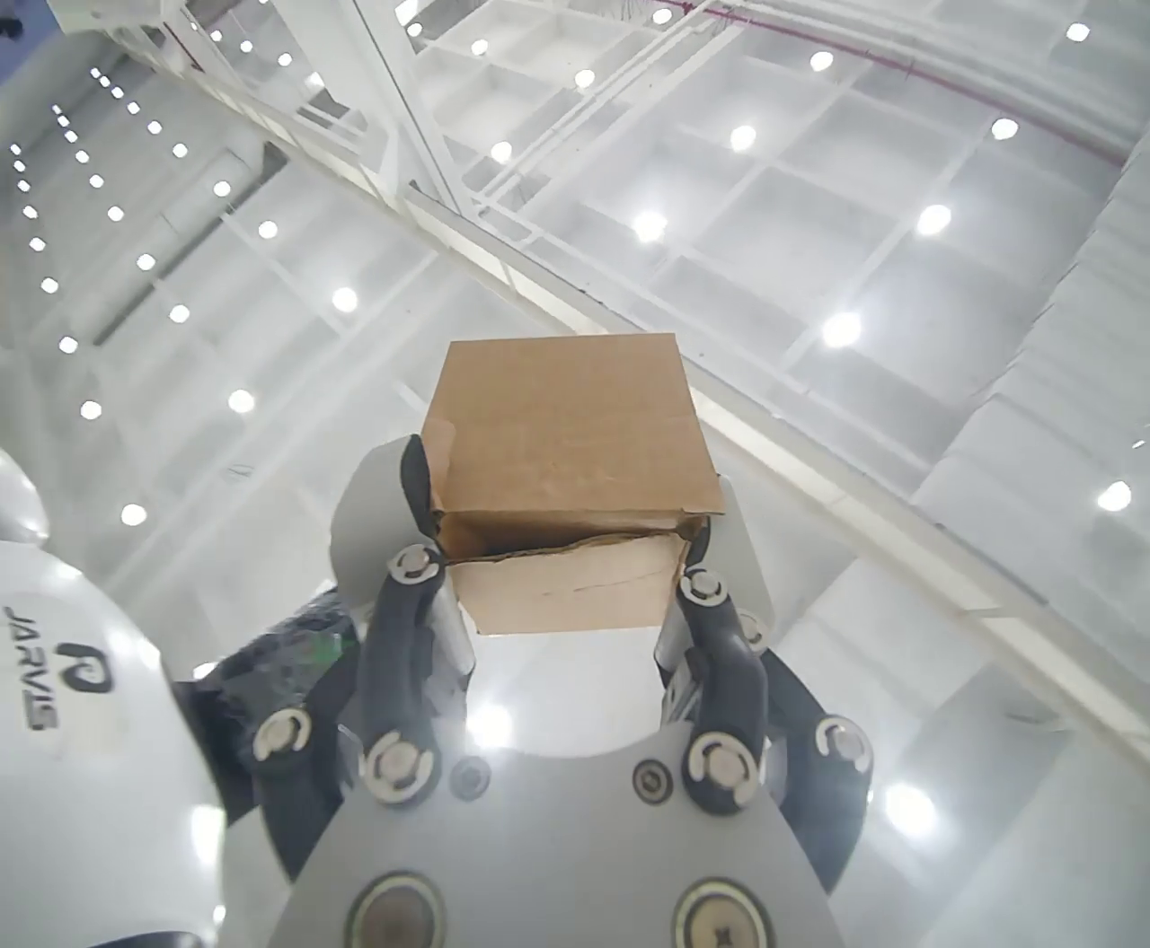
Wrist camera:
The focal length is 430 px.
**How much jaw opening does the box at <577, 482> require? I need it in millimeters. Roughly is fine.**
73

**From this vantage point, how far off is the box at <577, 482>? I need it in millimeters. Roughly is fine.**
109

